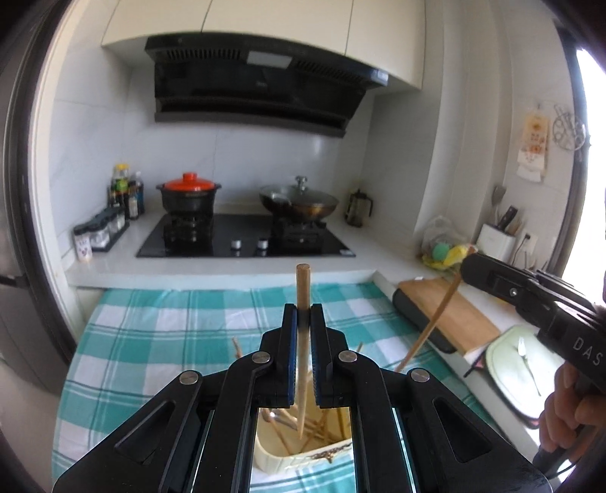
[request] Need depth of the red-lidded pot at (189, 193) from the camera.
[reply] 70 cm
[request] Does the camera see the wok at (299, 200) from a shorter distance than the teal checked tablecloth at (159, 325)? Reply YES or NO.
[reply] NO
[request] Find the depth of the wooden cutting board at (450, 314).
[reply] 54 cm
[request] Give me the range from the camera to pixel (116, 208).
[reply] 70 cm
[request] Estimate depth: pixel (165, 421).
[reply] 5 cm
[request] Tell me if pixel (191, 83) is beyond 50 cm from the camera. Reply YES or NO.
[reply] YES
